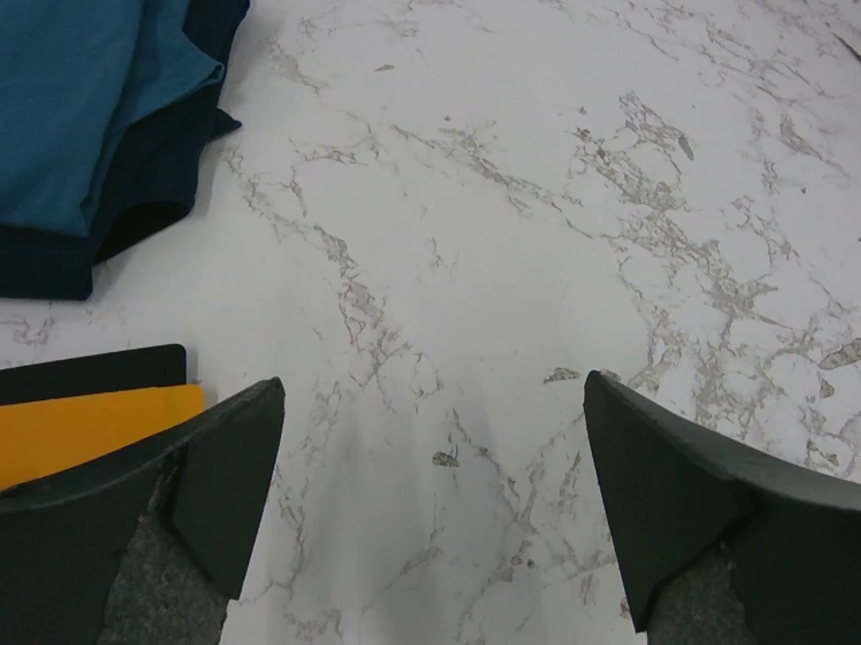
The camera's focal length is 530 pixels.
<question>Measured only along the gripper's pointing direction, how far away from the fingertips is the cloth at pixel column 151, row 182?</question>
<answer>5.3 inches</answer>
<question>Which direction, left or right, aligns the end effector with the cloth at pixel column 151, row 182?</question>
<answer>Left</answer>
